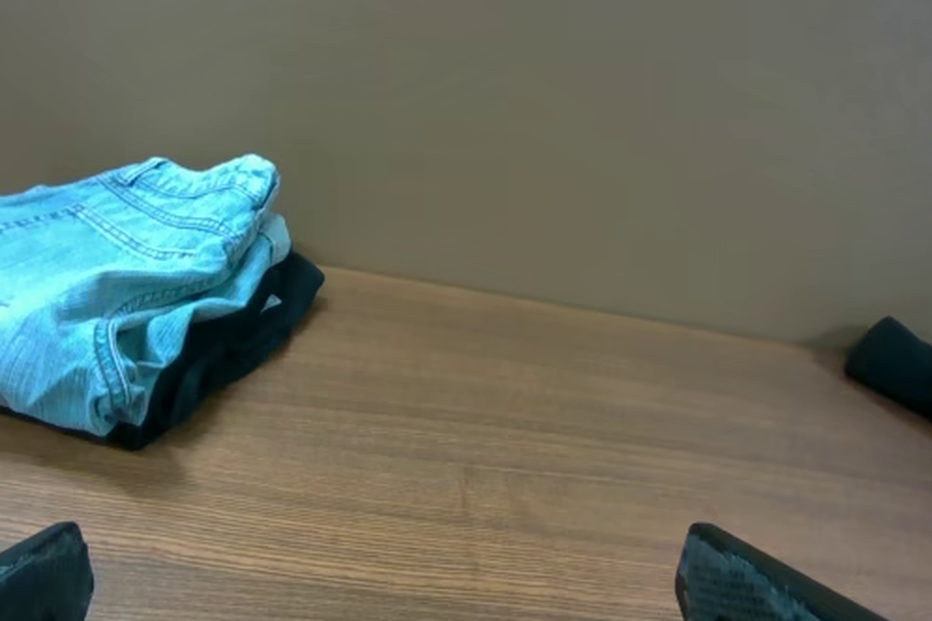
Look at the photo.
Question: jaws right of the dark garment at (231, 344)? Yes or no?
Answer: yes

Question: Looking at the image, are the gripper's fingertips to the left or to the right of the jeans at (10, 319)?
Answer: right

